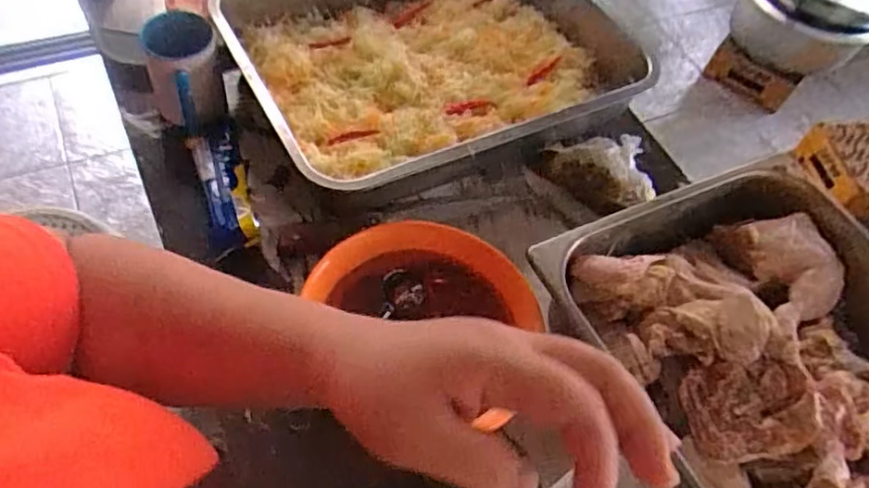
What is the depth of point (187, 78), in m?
0.666
